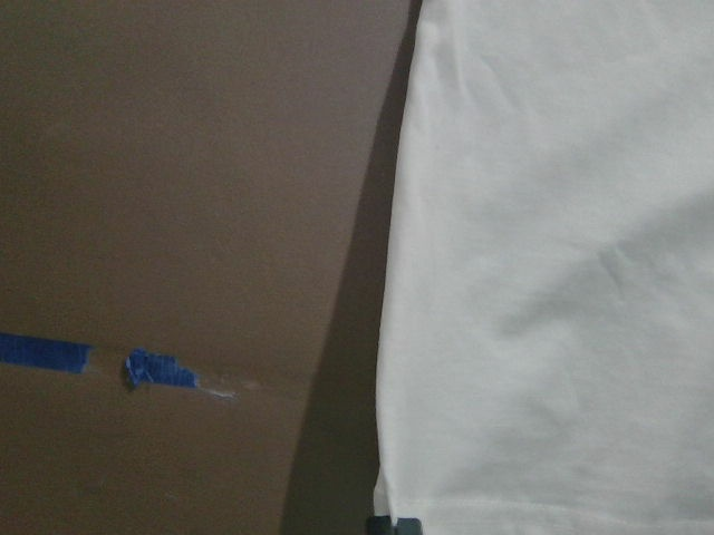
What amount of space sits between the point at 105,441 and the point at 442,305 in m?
0.130

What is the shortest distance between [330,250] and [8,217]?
112 mm

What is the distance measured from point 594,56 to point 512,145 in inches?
2.17

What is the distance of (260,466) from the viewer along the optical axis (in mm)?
187

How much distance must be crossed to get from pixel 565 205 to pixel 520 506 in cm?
12.0

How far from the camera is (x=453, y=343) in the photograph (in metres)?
0.200

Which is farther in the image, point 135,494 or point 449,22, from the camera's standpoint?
point 449,22

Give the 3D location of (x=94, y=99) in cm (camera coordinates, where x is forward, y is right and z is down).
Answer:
(18.4, -9.3, -6.1)

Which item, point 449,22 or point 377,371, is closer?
point 377,371

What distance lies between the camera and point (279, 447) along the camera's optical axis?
0.617 ft

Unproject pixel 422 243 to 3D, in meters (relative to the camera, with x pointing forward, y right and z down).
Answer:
(0.201, 0.025, -0.010)

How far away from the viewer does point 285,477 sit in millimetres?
188

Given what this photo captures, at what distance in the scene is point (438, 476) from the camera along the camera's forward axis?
19.0 cm

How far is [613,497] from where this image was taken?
20.6 centimetres

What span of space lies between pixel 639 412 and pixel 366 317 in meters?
0.119

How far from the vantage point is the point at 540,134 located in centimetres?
21.3

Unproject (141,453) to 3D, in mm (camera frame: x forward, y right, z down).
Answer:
(180, -75, 63)

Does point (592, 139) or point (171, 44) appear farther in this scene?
point (592, 139)

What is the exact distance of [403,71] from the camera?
20.4cm

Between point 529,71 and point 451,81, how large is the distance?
0.034m

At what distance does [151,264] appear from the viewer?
184 millimetres
